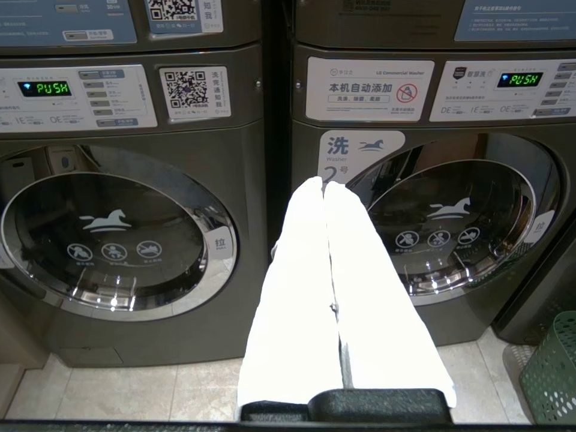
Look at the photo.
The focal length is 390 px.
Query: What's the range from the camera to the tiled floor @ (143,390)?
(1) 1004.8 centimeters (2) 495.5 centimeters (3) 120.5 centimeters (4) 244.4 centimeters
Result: 3
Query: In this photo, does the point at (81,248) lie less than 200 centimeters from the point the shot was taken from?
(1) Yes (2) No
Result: 1
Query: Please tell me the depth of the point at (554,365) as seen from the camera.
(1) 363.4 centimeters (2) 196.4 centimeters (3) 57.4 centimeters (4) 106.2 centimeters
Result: 4
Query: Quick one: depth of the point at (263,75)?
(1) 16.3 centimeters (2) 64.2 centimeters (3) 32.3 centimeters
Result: 2
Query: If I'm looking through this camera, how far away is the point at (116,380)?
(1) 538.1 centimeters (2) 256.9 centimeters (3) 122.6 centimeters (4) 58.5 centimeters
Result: 3
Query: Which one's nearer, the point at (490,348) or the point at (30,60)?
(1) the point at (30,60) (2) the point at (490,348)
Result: 1
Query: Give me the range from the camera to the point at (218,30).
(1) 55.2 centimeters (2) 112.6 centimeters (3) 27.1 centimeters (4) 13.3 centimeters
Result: 1
